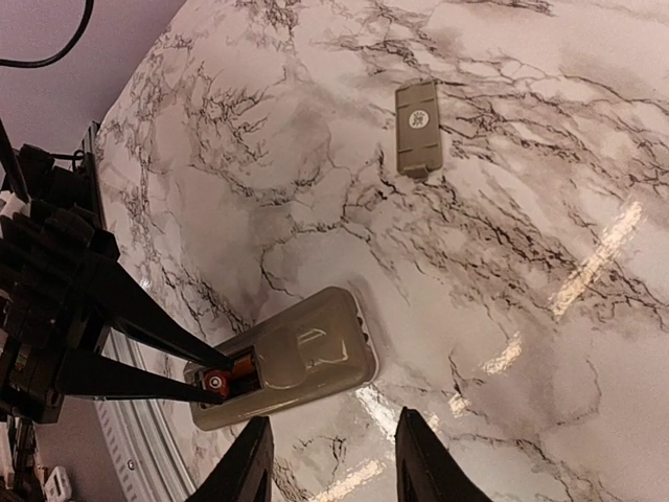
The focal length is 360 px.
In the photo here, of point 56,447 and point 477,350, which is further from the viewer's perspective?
point 56,447

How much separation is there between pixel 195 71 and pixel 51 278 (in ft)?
1.021

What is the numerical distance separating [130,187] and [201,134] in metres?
0.135

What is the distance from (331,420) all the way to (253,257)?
11.1 cm

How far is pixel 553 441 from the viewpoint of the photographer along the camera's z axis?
11.1 cm

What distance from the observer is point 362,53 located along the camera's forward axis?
216mm

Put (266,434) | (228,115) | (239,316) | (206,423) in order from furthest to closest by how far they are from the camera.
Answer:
(228,115)
(239,316)
(206,423)
(266,434)

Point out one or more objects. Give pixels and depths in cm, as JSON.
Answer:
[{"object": "small grey cover plate", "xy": [418, 128], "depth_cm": 17.8}]

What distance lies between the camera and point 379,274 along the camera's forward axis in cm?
17.5

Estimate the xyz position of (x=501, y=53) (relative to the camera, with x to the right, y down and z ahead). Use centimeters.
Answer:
(9.5, -10.6, 16.1)

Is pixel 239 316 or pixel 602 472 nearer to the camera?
pixel 602 472

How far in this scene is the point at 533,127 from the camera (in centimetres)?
14.5

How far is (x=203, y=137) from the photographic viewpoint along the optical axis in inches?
11.75

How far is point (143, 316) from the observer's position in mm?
143

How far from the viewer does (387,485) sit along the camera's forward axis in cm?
14.4

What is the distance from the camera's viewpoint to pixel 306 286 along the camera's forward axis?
19.7cm

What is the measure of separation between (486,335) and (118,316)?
6.22 inches

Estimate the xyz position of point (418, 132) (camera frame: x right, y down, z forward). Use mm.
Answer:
(48, -60, 177)
